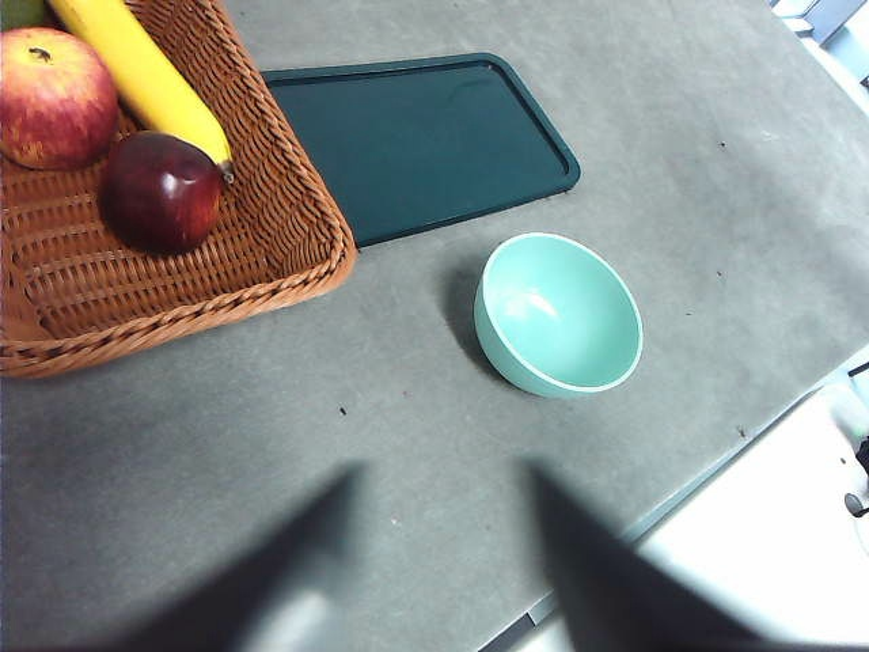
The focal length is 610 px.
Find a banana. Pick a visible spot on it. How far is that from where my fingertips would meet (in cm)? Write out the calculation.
Where the fingertips would meet: at (449, 475), depth: about 12.3 cm
Banana: at (155, 91), depth: about 37.1 cm
Ahead = object depth - fingertip depth = 37.1 - 12.3 = 24.8 cm
Right of the fingertips: about -17.4 cm
Down from the fingertips: about -17.1 cm
Distance = sqrt(ahead^2 + right^2 + down^2) = sqrt(24.8^2 + (-17.4)^2 + (-17.1)^2) = 34.8 cm
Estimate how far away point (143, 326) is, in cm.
29.0
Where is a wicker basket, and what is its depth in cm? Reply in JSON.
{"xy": [88, 299], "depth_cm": 34.2}
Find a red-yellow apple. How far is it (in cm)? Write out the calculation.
Location: (59, 95)
Edge pixels: (59, 31), (59, 167)
Span in pixels = 167 - 31 = 136 px
Physical span: about 7.2 cm
Depth = focal length * physical span / span in pixels = 610 * 7.2 / 136 = 32.3 cm
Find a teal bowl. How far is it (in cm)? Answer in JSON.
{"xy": [557, 315], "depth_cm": 46.8}
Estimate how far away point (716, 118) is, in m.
0.71
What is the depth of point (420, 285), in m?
0.44
